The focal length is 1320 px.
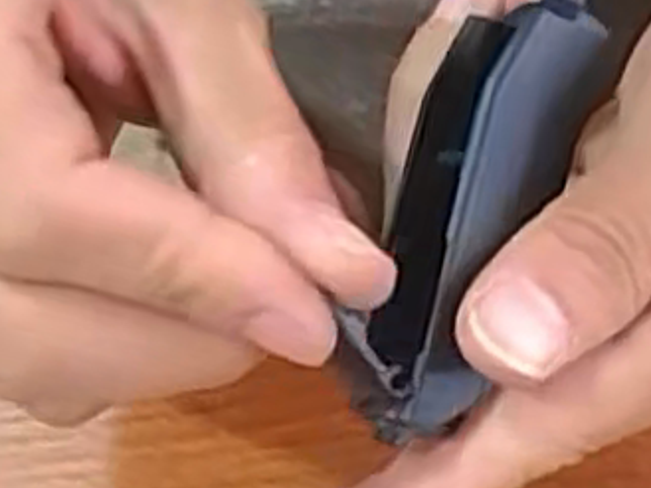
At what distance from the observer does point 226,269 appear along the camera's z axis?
6.64 inches

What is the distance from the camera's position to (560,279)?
18.1 centimetres

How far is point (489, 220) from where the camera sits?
0.617 ft

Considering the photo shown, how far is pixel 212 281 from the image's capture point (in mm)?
168

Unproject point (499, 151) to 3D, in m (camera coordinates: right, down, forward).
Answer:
(0.025, -0.013, 0.189)

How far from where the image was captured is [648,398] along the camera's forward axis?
18.4 centimetres

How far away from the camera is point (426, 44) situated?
0.700 ft

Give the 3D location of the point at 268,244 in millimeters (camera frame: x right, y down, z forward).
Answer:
(-7, 0, 171)

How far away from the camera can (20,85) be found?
16.3cm

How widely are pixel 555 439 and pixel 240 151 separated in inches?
2.36

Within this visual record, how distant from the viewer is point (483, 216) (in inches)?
7.38

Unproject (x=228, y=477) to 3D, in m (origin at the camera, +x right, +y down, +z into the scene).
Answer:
(-0.019, 0.046, 0.261)

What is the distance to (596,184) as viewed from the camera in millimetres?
186
